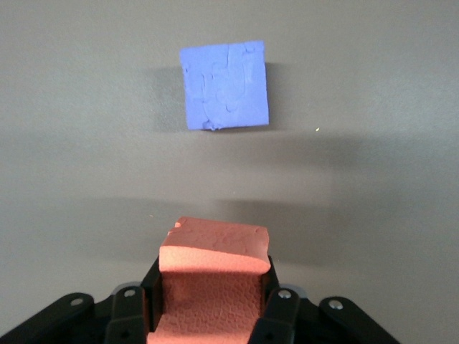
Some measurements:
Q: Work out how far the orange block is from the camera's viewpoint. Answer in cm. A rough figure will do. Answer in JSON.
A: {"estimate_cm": 14}
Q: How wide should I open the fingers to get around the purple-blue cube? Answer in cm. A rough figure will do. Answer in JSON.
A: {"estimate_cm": 6}
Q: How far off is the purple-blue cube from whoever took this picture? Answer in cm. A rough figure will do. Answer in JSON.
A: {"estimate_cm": 20}
